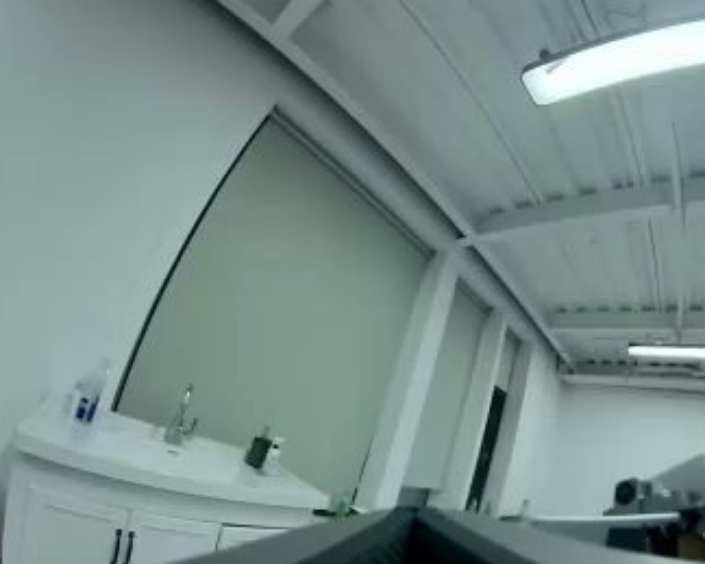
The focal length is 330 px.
If you measured from the camera, would pixel (584,301) or pixel (375,55) be closer? Answer: Pixel (375,55).
What depth would a depth sensor at the camera report for pixel (645,236)? Give it in centimeters. A rough figure will do. Say it as you would aloud. Answer: One hundred eighty centimetres.
What's the range from the camera to pixel (384,308)? Give it in centimeters. A rough figure will do. Say it as you would aloud. Answer: One hundred ninety-six centimetres.
